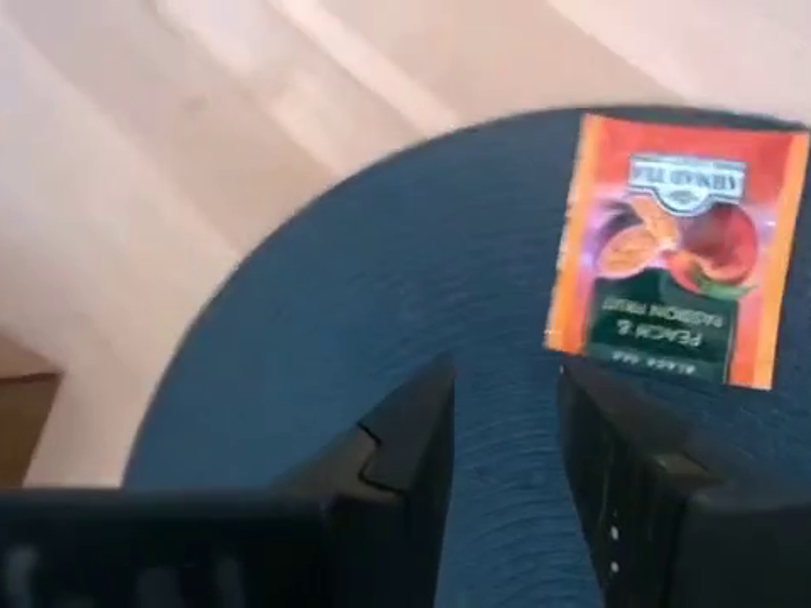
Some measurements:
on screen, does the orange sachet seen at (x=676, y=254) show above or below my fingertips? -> above
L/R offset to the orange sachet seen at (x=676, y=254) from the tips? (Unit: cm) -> 5.9 to the right
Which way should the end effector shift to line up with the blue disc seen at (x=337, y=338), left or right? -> left
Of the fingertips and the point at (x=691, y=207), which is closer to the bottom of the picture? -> the fingertips
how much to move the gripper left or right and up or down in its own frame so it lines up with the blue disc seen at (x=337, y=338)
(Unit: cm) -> 5.4 to the left, then 2.8 down
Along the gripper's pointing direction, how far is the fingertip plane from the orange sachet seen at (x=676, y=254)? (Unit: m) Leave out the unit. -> 0.072
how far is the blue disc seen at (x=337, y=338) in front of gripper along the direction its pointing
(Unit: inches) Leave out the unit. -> 3.5
